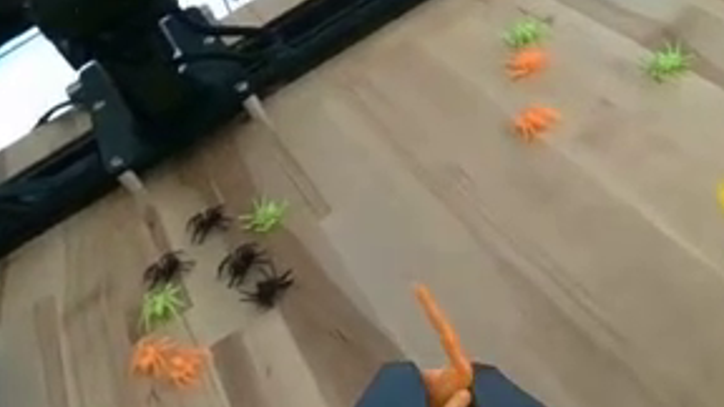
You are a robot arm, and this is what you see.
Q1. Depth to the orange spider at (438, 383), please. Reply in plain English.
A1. About 3.8 inches.

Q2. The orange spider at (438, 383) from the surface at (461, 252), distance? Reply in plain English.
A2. Estimated: 13.1 inches.

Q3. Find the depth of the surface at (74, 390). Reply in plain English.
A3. About 18.4 inches from the camera.

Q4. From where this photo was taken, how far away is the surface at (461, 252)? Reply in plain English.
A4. 16.8 inches from the camera.

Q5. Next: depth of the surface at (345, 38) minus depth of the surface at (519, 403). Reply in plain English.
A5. That's about 21.8 inches.

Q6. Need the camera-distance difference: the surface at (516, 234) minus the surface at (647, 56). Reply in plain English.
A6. That's about -2.6 inches.

